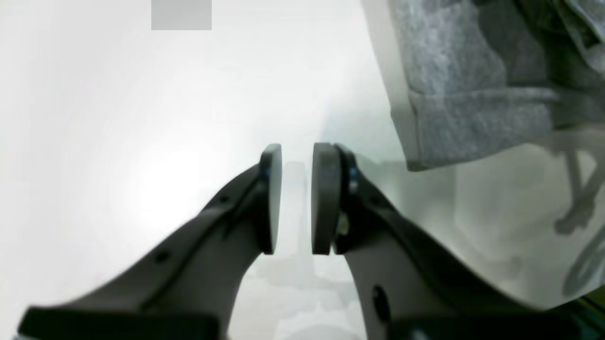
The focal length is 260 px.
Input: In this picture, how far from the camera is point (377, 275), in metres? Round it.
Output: Around 0.07 metres.
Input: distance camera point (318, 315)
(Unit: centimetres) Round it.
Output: Around 17 centimetres.
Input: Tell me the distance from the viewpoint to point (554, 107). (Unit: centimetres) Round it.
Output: Around 15 centimetres.
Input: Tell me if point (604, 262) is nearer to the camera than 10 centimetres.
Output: Nope.
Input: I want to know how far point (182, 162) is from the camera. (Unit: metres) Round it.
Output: Around 0.16 metres.
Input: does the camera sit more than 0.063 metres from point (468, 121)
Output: Yep.
